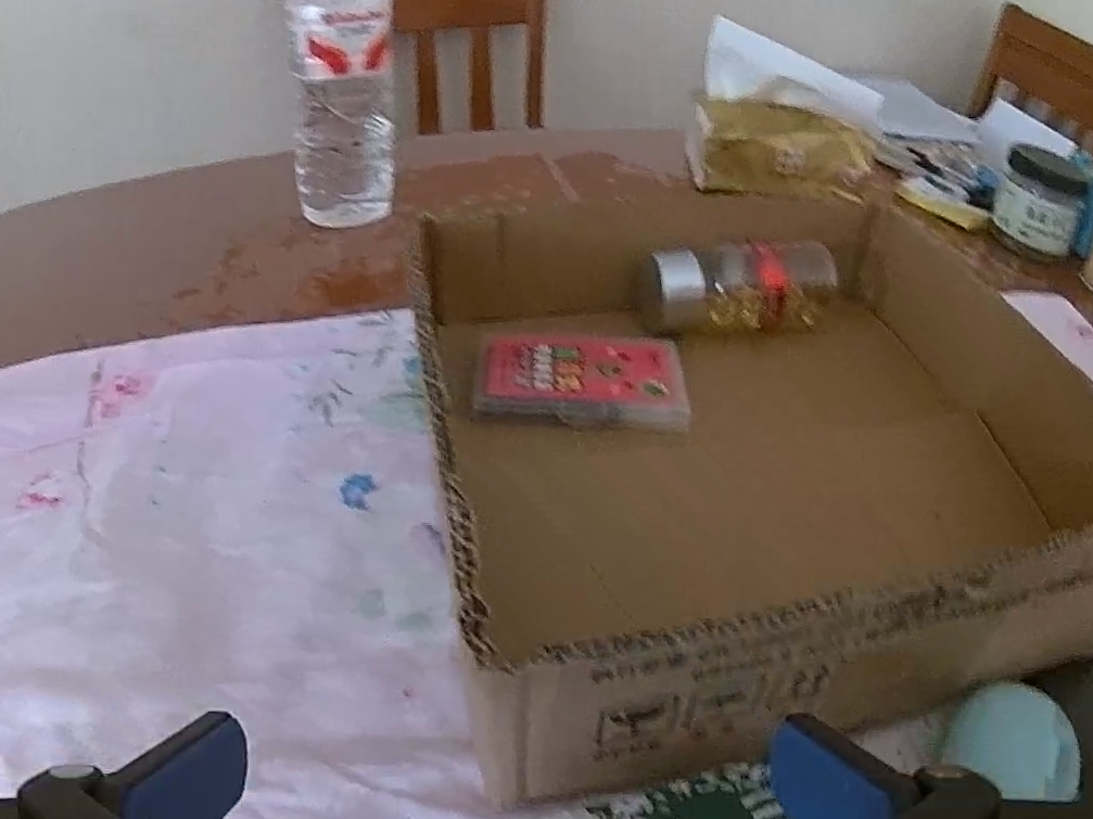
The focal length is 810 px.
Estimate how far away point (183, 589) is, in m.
0.276
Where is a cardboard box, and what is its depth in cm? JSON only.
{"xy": [691, 669], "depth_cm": 18.2}
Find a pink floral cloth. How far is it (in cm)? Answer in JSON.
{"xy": [85, 539], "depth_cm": 29.1}
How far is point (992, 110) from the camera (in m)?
1.134
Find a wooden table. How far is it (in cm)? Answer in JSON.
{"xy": [139, 257], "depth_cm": 47.2}
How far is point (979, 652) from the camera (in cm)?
21.6
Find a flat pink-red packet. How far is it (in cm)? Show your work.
Pixel: (577, 382)
Edge pixels: (476, 373), (685, 386)
Span in the image = sqrt((685 - 476)^2 + (386 - 373)^2) = 209 px
True span: about 8.6 cm
Distance = focal length * true span / span in the image = 810 * 8.6 / 209 = 33.3 cm
